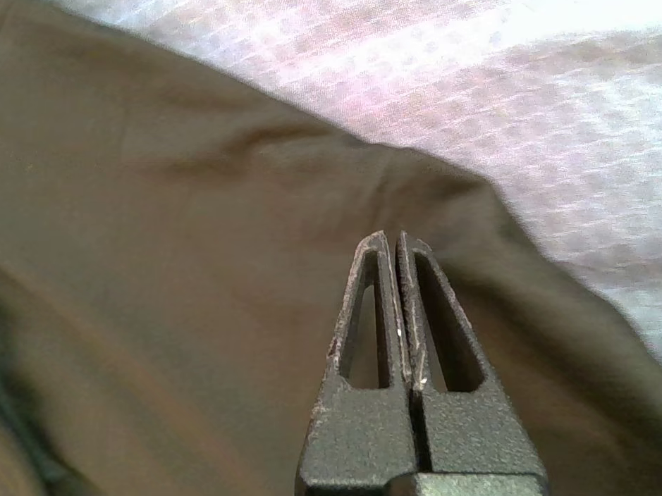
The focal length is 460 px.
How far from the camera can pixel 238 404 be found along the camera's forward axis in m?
0.15

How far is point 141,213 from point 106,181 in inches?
0.77

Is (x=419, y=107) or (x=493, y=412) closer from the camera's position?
(x=493, y=412)

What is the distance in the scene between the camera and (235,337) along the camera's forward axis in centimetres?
15.2

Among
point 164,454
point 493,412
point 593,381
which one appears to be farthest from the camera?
point 164,454

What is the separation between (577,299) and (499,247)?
0.081ft

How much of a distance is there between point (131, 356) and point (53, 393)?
51 mm

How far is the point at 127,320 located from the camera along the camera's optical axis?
176 millimetres

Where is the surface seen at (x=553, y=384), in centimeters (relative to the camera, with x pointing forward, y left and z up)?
(12.7, -6.4, -3.9)

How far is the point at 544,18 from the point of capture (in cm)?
13.3

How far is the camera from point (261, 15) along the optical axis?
16.2 centimetres

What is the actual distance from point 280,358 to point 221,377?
0.075 feet

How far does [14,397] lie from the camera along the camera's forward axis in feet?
0.67

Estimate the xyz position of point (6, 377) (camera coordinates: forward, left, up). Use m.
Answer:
(0.204, 0.141, -0.056)

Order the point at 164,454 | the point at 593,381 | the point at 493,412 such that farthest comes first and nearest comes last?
the point at 164,454, the point at 593,381, the point at 493,412

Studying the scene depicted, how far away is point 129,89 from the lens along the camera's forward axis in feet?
0.58

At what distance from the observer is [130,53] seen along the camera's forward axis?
0.17 meters

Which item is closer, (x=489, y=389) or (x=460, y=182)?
(x=489, y=389)

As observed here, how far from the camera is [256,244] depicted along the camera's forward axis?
0.489ft

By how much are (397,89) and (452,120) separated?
21mm

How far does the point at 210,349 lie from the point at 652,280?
142mm

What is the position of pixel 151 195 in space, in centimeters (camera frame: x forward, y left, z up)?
(17.1, 6.6, 1.9)

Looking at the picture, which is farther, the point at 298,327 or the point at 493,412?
the point at 298,327
